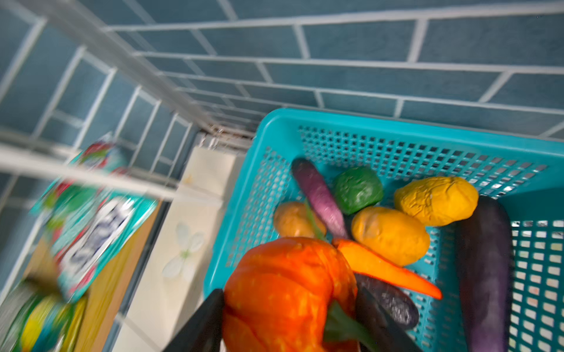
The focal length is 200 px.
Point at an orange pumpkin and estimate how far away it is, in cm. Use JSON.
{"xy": [288, 277], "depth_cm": 7.3}
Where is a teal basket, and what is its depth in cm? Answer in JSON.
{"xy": [514, 167], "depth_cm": 19.5}
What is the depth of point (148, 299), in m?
0.410
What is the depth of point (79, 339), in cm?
22.2
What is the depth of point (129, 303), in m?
0.433
